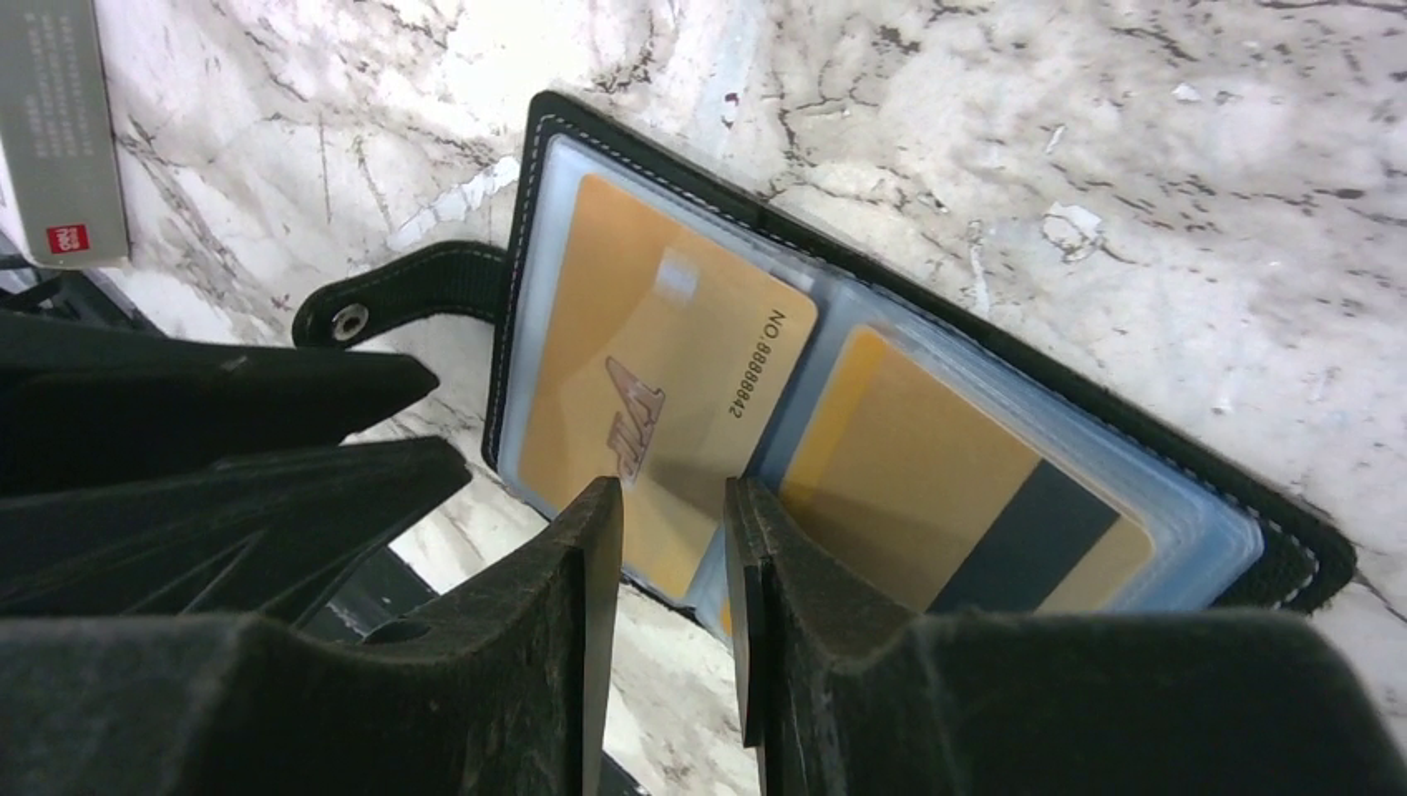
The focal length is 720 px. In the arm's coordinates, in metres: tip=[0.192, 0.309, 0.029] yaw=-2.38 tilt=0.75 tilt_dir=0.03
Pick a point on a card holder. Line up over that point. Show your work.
Card holder: at (1301, 554)
Where the gripper would land: (694, 478)
Error right in the picture ≈ 0.101 m
Error up in the picture ≈ 0.016 m, ignoring height (the point only appears below the landing spot because of the viewpoint)
Picture right, in the arm's axes = (cos(yaw), sin(yaw)) = (cos(-2.38), sin(-2.38)) = (-0.724, -0.690)
Picture up, in the arm's axes = (-sin(yaw), cos(yaw)) = (0.690, -0.724)
Move = error right × picture right + error up × picture up = 0.101 × (-0.724, -0.690) + 0.016 × (0.690, -0.724) = (-0.062, -0.081) m
Target = tip + move = (0.192, 0.309) + (-0.062, -0.081) = (0.130, 0.228) m
Length of the move = √((-0.062)² + (-0.081)²) = 0.102 m
Lined up to begin with (within 0.02 m)? 0.102 ≥ 0.02, so no
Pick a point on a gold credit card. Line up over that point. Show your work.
Gold credit card: at (676, 327)
Where the gripper would land: (694, 478)
Error right in the picture ≈ -0.004 m
Error up in the picture ≈ 0.033 m
Picture right, in the arm's axes = (cos(yaw), sin(yaw)) = (cos(-2.38), sin(-2.38)) = (-0.724, -0.690)
Picture up, in the arm's axes = (-sin(yaw), cos(yaw)) = (0.690, -0.724)
Move = error right × picture right + error up × picture up = -0.004 × (-0.724, -0.690) + 0.033 × (0.690, -0.724) = (0.026, -0.021) m
Target = tip + move = (0.192, 0.309) + (0.026, -0.021) = (0.218, 0.288) m
Length of the move = √(0.026² + (-0.021)²) = 0.033 m
Lined up to begin with (within 0.02 m)? 0.033 ≥ 0.02, so no
